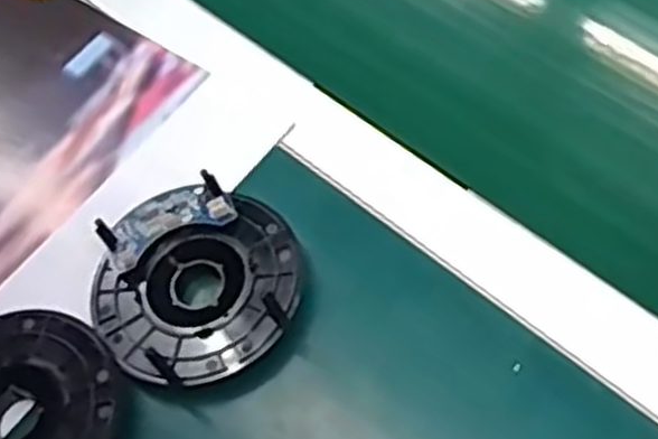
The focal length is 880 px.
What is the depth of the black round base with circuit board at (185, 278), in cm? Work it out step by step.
Opposite edges: (201, 170), (201, 385)
Physical span ~ 10.6 cm
Span in the image = 385 - 170 = 215 px
Distance = focal length * physical span / span in the image = 880 * 10.6 / 215 = 43.4 cm
